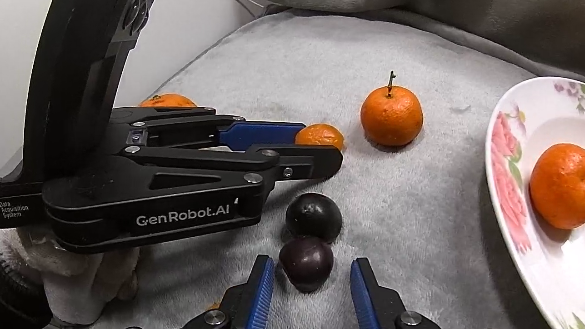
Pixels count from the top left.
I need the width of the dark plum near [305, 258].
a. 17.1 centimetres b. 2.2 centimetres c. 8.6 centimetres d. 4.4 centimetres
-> b. 2.2 centimetres
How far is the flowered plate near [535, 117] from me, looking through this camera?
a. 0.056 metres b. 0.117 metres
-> b. 0.117 metres
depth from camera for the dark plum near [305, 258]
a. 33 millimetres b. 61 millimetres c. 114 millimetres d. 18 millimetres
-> c. 114 millimetres
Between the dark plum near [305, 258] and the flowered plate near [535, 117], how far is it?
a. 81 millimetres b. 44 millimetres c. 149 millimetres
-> c. 149 millimetres
